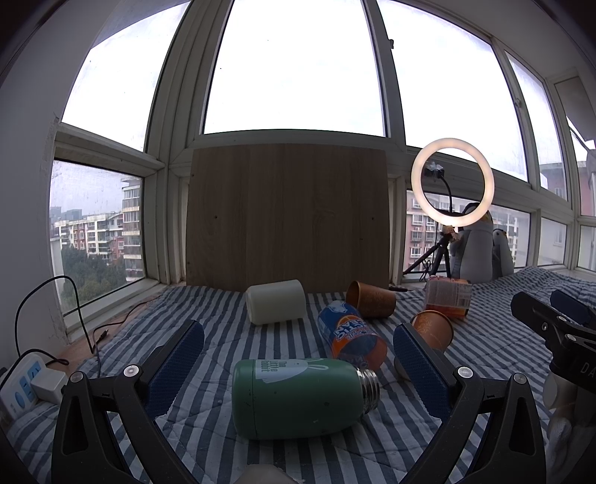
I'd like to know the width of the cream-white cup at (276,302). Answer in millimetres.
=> Around 71 millimeters across.
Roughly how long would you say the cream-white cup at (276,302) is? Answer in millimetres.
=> Roughly 104 millimeters at its longest.
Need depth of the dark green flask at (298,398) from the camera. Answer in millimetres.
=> Depth: 149 millimeters.
